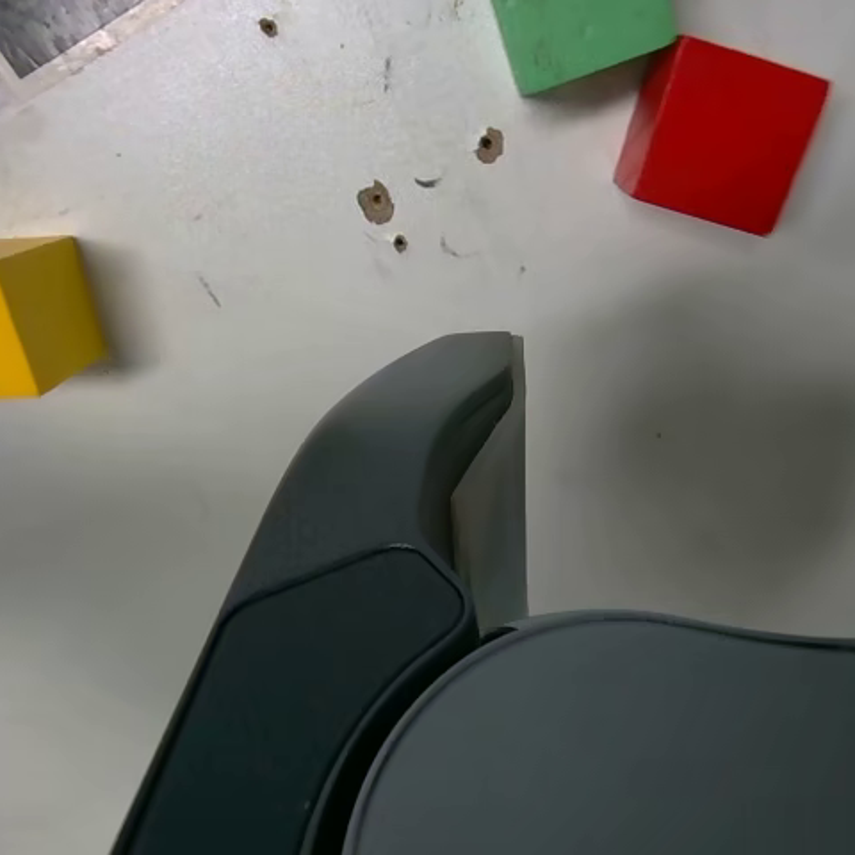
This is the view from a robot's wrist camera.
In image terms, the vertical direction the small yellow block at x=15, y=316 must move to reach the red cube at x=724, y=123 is up.
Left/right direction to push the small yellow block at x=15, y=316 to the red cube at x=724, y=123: right.
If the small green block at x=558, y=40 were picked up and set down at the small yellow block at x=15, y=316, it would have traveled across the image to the left.
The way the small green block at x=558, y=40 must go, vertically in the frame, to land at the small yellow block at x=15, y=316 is down.
